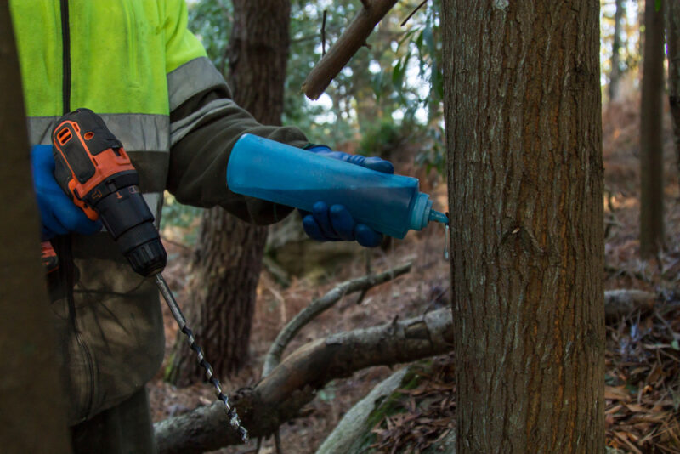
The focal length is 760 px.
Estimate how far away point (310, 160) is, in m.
0.836
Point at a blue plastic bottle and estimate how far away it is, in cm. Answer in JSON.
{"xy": [329, 185], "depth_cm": 82.6}
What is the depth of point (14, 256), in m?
0.489
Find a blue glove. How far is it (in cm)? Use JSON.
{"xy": [338, 213], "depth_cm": 79.5}
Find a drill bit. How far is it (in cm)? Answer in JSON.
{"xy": [200, 354], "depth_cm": 83.4}
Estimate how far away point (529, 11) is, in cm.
69.8
